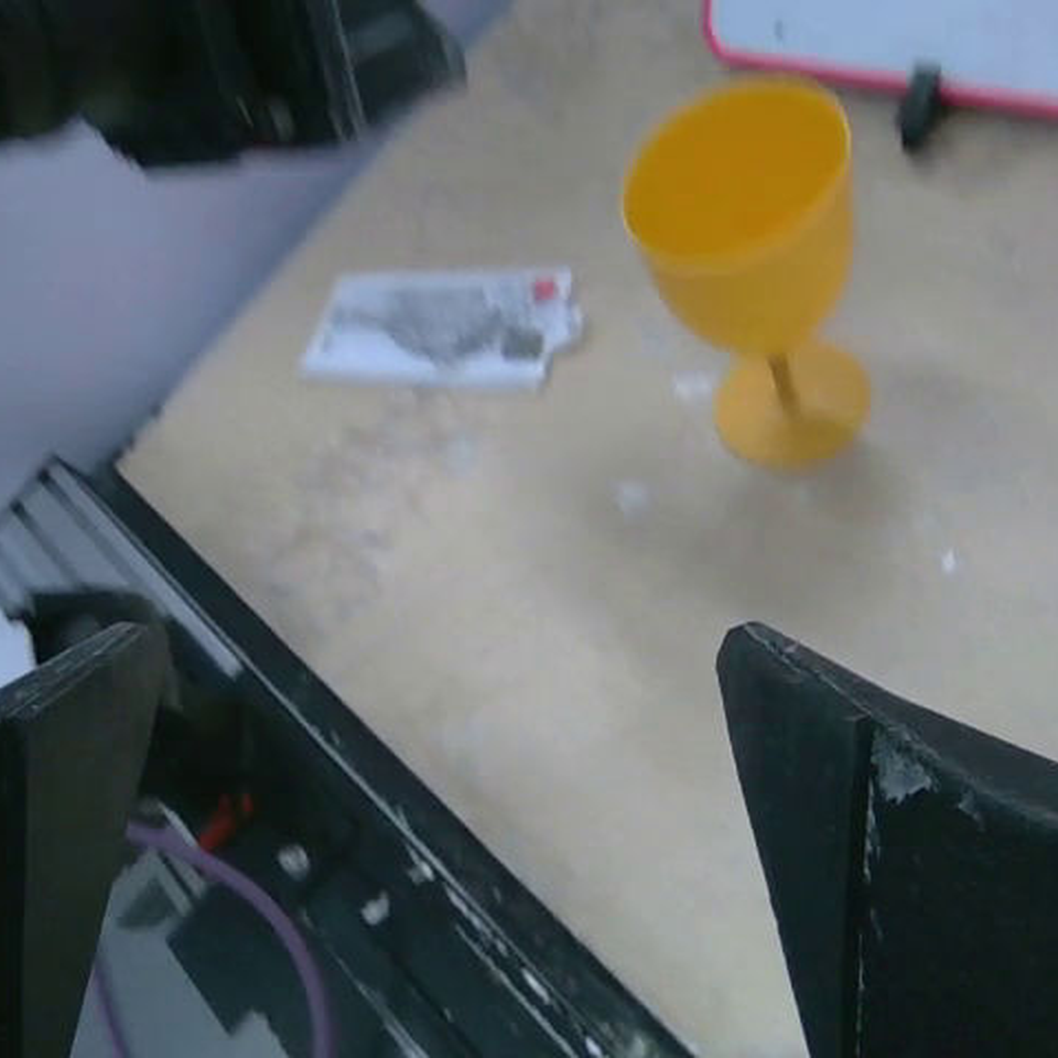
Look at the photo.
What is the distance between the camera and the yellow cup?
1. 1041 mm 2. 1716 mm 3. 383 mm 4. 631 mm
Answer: 3.
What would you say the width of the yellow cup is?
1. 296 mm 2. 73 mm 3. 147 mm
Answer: 2.
